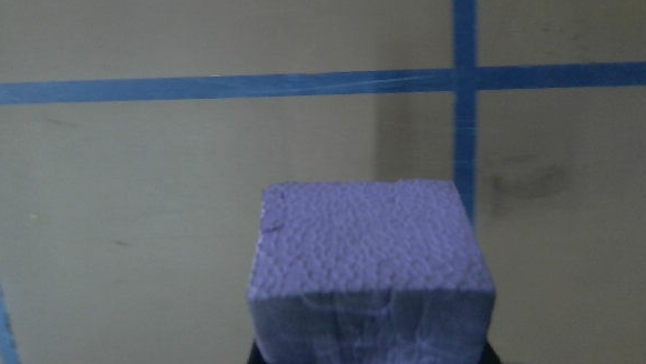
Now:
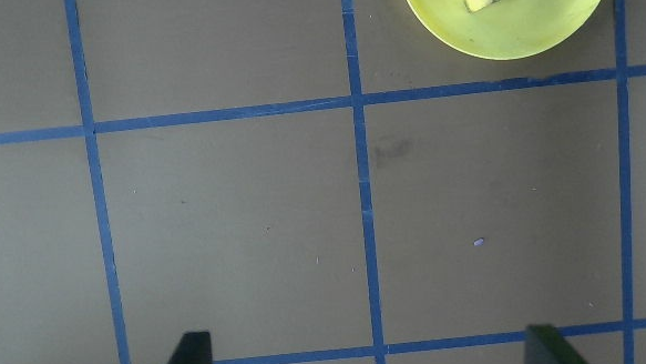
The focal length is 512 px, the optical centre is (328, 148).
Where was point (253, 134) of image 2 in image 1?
[247, 132]
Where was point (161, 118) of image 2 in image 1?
[72, 86]
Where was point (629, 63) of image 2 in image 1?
out of view
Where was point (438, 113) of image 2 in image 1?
[633, 119]
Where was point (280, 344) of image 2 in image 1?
out of view
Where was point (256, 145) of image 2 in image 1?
[252, 154]
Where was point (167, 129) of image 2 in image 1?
[85, 108]
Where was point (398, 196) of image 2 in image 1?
[522, 273]
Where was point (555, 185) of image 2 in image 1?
out of view
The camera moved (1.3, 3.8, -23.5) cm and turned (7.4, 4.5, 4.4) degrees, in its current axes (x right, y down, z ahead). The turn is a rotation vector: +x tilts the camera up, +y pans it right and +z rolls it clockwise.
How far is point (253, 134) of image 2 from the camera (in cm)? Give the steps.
In image 1: (247, 132)
Lens distortion: small
With the camera's turn undone = (247, 132) rotated by (-7.4, -4.5, -4.4) degrees = (206, 207)
Shift in y = 207 - 134 = 73 px
Pixels from centre = 207 - 148 = 59 px
Depth = (focal length × move down - pixels from centre × move ahead) / shift = (512 × 3.8 - 59 × (-23.5)) / 73 = (1945.6 - (-1386.5)) / 73 = 3332.1 / 73 = 45.6 cm
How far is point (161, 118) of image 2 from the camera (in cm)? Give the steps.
In image 1: (72, 86)
Lens distortion: small
With the camera's turn undone = (72, 86) rotated by (-7.4, -4.5, -4.4) degrees = (19, 173)
Shift in x = 19 - 161 = -142 px
Pixels from centre = 19 - 328 = -309 px
Depth = (focal length × move right - pixels from centre × move ahead) / shift = (512 × 1.3 - (-309) × (-23.5)) / (-142) = (665.6 - 7261.5) / (-142) = -6595.9 / (-142) = 46.4 cm
